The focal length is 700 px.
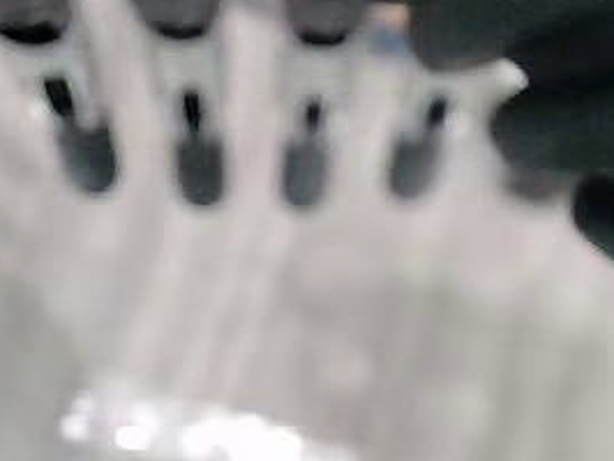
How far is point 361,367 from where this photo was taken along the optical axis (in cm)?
61.4

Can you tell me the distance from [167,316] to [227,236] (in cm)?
8.7

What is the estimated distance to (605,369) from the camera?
26.90 inches

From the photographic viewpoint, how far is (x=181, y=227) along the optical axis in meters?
0.60

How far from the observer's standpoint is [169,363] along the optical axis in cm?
56.8

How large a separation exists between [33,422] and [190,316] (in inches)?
6.08

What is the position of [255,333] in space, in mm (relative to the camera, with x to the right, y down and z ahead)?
(-44, 87, 594)

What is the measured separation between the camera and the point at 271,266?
0.61m

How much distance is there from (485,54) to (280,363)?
1.750ft

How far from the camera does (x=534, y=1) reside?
7.0 cm

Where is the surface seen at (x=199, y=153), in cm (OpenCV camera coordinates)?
(-2.7, -1.9, 17.6)

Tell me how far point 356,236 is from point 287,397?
0.16m

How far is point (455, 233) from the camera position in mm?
666

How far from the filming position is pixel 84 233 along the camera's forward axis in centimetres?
57.2

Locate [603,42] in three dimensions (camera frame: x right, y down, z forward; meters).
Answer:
(0.027, -0.017, 0.072)

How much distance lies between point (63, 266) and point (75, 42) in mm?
466

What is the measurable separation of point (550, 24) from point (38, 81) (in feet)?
0.32

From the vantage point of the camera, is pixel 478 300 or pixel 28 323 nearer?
pixel 28 323

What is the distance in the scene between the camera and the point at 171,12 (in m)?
0.12
